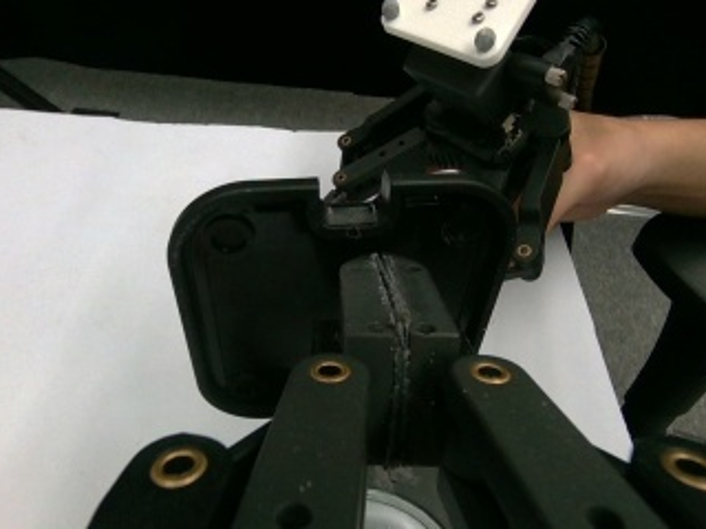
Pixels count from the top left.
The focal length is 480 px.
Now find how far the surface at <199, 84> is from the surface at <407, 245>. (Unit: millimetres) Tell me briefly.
roughly 1532 mm
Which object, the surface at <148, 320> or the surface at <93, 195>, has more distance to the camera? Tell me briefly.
Looks like the surface at <93, 195>.
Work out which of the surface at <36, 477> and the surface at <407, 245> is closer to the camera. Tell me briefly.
Should be the surface at <407, 245>.
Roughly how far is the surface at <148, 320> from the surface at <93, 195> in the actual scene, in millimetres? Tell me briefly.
~110 mm
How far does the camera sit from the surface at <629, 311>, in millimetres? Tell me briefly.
Looks like 1091 mm.
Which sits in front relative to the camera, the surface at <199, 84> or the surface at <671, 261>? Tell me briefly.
Going with the surface at <671, 261>.
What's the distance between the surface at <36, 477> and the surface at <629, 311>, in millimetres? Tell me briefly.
Estimated: 1170 mm.
